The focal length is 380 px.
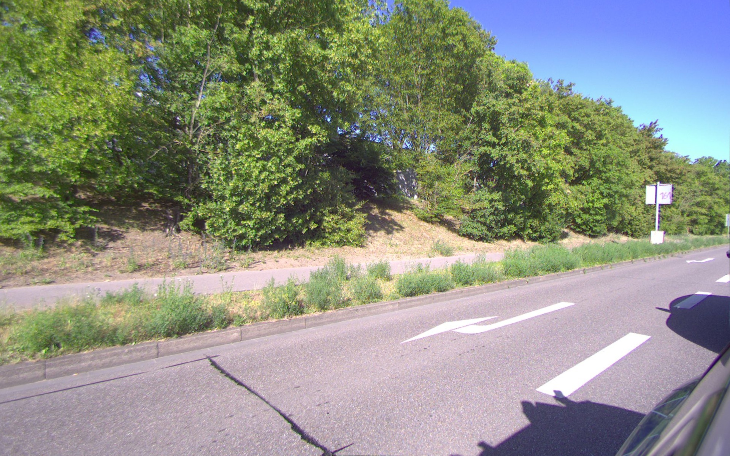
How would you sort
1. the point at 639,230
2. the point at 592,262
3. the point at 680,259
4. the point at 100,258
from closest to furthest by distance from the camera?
the point at 100,258 → the point at 592,262 → the point at 680,259 → the point at 639,230

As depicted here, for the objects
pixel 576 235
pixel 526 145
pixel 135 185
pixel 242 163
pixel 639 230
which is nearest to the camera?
pixel 135 185

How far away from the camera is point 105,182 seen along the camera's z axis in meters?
9.53

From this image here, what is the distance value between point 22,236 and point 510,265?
1128cm

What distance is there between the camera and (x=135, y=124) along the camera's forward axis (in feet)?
35.7

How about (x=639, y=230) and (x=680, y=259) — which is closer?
(x=680, y=259)

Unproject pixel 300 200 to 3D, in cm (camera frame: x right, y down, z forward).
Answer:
(-188, -70, 1197)

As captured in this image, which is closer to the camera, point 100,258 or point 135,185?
point 100,258

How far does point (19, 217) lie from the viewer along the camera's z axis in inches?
324

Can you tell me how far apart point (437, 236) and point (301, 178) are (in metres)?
7.76

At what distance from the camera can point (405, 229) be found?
650 inches

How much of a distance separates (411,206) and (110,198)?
44.4 ft

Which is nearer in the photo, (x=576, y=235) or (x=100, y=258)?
(x=100, y=258)

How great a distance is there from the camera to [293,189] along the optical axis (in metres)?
11.0

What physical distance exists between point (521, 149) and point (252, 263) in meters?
13.0

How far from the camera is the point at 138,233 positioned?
32.1 ft

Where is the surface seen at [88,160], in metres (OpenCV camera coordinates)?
(-5.85, -1.31, 8.11)

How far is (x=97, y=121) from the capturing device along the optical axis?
357 inches

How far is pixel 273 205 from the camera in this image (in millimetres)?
10440

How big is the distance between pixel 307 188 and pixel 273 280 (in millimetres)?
4155

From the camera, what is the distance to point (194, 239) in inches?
404

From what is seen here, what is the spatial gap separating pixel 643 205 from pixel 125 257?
129 ft

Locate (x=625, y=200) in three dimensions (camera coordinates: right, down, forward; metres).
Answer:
(19.99, -1.68, 28.42)
